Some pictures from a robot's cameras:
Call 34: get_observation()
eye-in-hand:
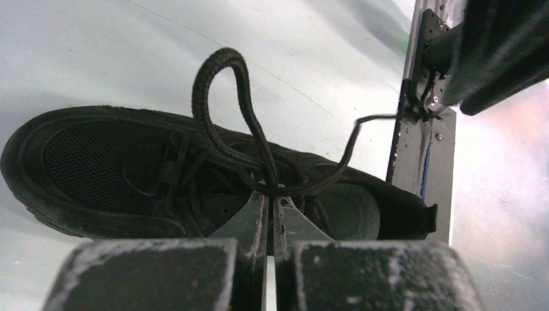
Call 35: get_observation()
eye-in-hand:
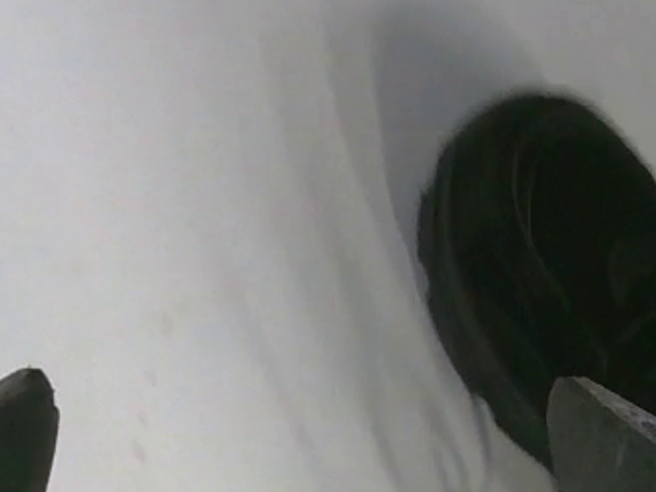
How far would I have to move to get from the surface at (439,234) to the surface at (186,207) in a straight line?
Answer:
Approximately 9.6 centimeters.
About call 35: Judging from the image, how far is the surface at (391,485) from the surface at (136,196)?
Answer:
Approximately 14.9 centimeters.
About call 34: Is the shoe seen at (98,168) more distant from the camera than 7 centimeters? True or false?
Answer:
True.
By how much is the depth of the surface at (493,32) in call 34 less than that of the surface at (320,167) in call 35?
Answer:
17.3 centimeters.
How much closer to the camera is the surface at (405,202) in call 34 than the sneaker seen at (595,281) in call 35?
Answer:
9.2 centimeters.
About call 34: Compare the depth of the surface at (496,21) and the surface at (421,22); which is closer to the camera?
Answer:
The surface at (496,21).
